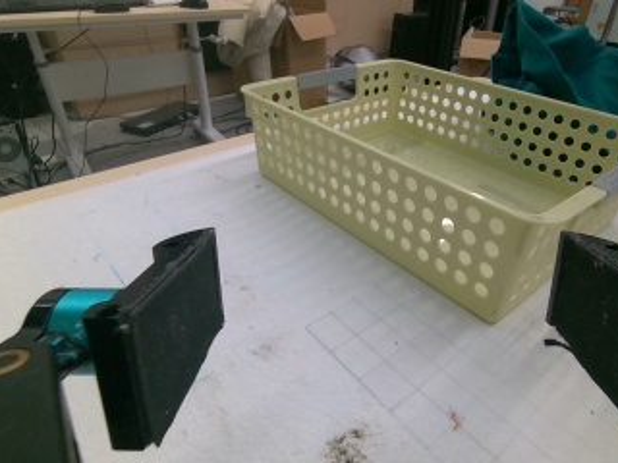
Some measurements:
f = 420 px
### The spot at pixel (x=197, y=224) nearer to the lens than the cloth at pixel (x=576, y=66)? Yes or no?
yes

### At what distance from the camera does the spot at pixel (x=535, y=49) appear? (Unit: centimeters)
42.0 cm

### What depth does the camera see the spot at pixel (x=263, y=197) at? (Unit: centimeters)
39.9 cm

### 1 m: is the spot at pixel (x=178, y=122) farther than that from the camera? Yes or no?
yes

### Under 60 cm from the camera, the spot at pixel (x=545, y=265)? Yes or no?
yes

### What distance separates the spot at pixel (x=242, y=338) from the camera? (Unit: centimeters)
25.4 cm

